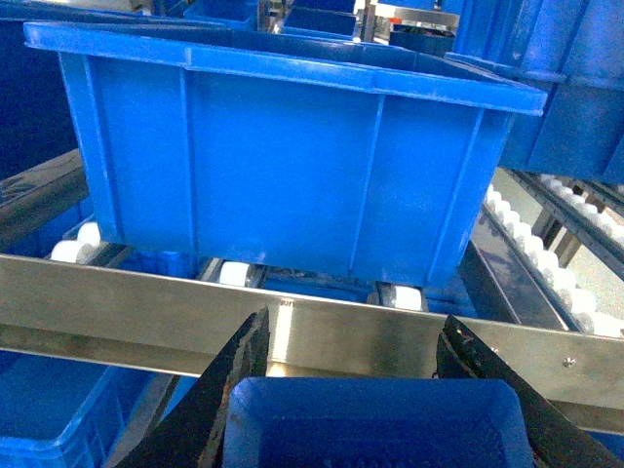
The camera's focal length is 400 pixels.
Depth ordering question: the point at 367,438 in front of the point at 506,305 relative to the camera? Yes
I need the actual distance from the point at 225,445 to the point at 367,438, not the on-screen one. I need it in cm. A rough figure will do. Approx. 2 cm
Find the depth of the point at 414,191. I need it in cm. A rough figure will do. Approx. 29 cm
Tell me the distance between the camera and the point at 289,384. I need it in cm. A rough figure will do. Approx. 7 cm
